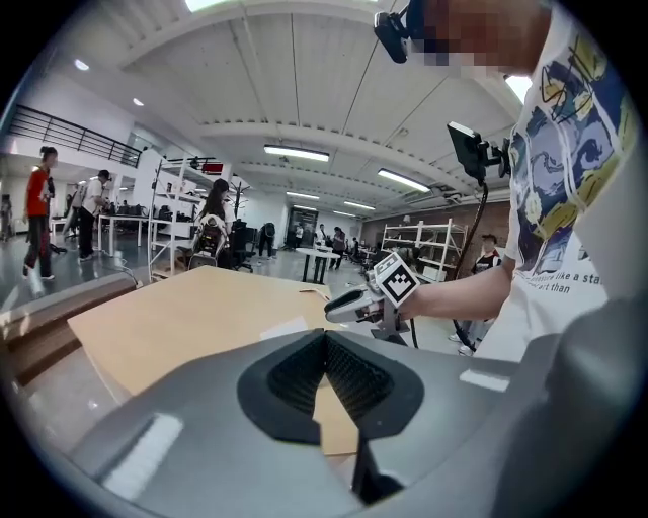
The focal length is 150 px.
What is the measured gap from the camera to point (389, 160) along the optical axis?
2.30 m

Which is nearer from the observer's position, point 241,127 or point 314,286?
point 314,286

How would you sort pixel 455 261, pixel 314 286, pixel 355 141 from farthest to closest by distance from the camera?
pixel 455 261 > pixel 355 141 > pixel 314 286

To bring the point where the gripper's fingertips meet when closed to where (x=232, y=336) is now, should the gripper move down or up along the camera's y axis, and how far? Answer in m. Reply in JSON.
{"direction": "down", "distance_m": 0.218}

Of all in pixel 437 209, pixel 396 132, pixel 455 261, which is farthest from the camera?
pixel 437 209

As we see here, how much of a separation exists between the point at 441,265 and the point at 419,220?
80.53 inches

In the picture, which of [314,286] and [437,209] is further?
[437,209]

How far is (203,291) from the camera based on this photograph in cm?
67.0

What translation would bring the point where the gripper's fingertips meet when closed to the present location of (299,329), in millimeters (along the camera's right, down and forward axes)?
(-69, 137, 266)

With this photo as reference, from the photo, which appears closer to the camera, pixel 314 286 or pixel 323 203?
pixel 314 286

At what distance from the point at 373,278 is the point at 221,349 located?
18.91 inches

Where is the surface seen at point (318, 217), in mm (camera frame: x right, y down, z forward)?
(-143, -1375, 5115)

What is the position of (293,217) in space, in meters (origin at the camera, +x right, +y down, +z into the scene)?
(-1.022, -1.394, 5.142)

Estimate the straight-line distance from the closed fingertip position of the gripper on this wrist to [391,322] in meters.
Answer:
0.24

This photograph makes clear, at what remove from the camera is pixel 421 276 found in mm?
3330

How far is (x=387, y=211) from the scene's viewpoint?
16.011 ft

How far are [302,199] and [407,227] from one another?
3440 millimetres

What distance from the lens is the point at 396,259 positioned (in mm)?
273

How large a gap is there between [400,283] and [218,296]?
802 millimetres

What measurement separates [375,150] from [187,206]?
5430 millimetres

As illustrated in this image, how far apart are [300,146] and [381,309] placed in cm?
337.3

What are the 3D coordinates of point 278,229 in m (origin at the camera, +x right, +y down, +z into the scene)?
(-1.558, -1.000, 5.283)

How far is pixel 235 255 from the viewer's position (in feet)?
8.18

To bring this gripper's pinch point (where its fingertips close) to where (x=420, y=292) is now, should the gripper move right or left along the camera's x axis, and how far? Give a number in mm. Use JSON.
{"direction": "right", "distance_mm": 186}

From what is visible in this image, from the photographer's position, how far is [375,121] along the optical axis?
5.449ft

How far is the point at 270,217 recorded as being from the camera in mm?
5151

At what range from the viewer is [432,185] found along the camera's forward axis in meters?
2.96
